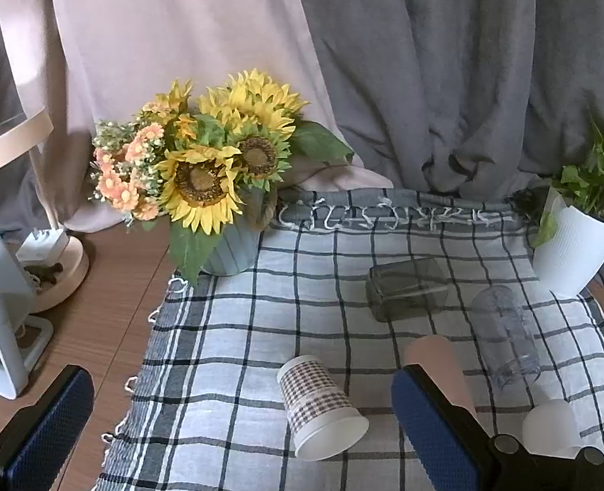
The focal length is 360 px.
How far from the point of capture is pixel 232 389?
383 mm

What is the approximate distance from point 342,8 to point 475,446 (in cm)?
51.4

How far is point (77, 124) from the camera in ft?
1.879

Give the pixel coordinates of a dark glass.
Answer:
(406, 286)

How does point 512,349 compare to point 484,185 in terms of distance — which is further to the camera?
point 484,185

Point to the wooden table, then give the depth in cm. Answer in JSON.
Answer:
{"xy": [105, 313], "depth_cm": 47.9}

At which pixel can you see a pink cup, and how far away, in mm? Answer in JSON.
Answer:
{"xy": [439, 360], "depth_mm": 344}

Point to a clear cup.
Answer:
(504, 330)

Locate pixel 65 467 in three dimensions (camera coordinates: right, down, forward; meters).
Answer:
(-0.256, 0.252, 0.288)

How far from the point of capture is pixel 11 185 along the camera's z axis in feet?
2.040

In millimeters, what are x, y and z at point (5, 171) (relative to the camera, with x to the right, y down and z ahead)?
(-644, -178, 592)

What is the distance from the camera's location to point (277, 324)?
46.1cm

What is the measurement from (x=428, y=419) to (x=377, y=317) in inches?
15.22

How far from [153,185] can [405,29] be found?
38.0 centimetres

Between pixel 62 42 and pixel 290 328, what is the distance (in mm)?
575

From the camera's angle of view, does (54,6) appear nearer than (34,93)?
Yes

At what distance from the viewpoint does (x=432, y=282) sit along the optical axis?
1.674 feet

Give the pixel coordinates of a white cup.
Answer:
[551,425]

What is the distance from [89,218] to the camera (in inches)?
25.40

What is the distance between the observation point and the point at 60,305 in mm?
487

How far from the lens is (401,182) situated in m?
0.634

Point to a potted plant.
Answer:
(584, 230)
